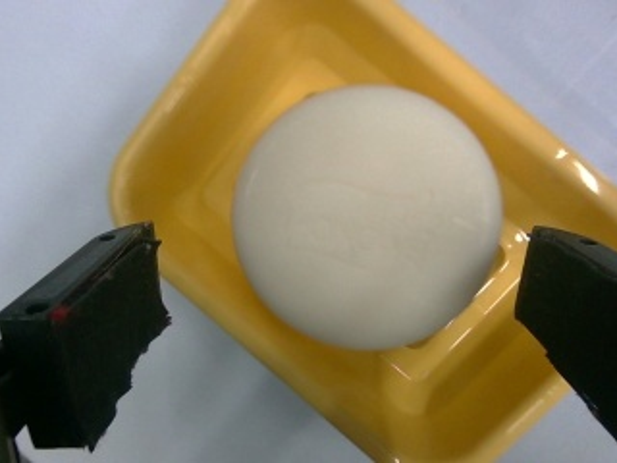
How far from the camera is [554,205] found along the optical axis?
11.8 centimetres

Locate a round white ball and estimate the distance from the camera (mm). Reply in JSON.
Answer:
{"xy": [365, 213], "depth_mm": 96}

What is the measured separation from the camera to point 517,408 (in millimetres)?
111

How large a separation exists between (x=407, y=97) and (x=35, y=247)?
148 millimetres

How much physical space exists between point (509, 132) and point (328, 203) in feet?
0.162

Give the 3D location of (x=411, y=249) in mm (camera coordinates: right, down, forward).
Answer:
(23, 4, 95)

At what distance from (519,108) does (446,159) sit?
2.8cm

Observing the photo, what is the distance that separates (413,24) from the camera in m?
0.102

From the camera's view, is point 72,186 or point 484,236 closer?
point 484,236

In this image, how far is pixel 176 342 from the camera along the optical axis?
0.157 meters

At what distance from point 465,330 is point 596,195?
58 millimetres

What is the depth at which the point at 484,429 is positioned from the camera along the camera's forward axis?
11.4 centimetres

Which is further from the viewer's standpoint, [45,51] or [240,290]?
[45,51]

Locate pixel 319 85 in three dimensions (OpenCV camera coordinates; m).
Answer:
(0.003, -0.047, 0.136)

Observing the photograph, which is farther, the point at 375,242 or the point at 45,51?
the point at 45,51

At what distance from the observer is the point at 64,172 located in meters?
0.155

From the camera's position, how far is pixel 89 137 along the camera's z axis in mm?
152

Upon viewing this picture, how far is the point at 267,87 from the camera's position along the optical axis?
0.135 m

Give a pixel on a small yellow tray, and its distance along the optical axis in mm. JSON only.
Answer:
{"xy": [182, 124], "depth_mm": 118}
